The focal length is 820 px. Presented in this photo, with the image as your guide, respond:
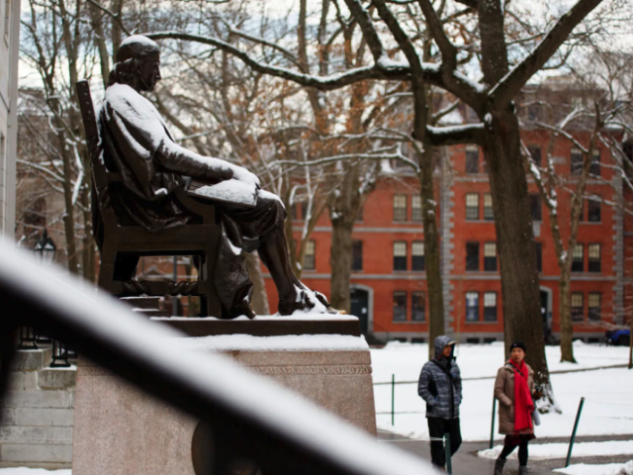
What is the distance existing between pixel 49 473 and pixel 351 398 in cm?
635

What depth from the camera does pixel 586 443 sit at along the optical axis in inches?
492

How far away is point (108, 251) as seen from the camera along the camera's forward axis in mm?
6160

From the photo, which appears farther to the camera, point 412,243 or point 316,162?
point 412,243

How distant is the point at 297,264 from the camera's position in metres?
28.0

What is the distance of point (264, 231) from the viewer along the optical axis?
6.56m

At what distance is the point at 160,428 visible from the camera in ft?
18.0

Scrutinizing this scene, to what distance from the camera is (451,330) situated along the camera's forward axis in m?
53.3

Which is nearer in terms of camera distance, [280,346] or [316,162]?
[280,346]

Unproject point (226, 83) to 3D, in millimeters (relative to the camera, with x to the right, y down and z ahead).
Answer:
(-2653, -4508, 24109)

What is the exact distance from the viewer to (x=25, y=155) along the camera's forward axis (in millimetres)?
38938

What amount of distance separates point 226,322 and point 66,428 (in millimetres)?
6469

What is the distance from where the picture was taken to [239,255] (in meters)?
6.23

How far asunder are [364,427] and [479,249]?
50.5m

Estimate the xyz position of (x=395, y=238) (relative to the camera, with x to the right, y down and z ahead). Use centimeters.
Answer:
(534, 10, 5588)

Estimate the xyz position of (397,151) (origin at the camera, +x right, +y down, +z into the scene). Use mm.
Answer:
(2706, -2872, 27609)

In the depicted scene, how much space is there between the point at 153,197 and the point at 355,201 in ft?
79.1

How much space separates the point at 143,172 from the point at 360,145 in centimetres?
2064

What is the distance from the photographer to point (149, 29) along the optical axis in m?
22.2

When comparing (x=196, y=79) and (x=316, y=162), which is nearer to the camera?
(x=316, y=162)

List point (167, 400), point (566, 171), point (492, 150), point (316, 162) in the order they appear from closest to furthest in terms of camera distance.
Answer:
point (167, 400)
point (492, 150)
point (316, 162)
point (566, 171)

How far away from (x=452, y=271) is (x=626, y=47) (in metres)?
33.9

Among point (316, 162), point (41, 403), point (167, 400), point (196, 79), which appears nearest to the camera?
point (167, 400)
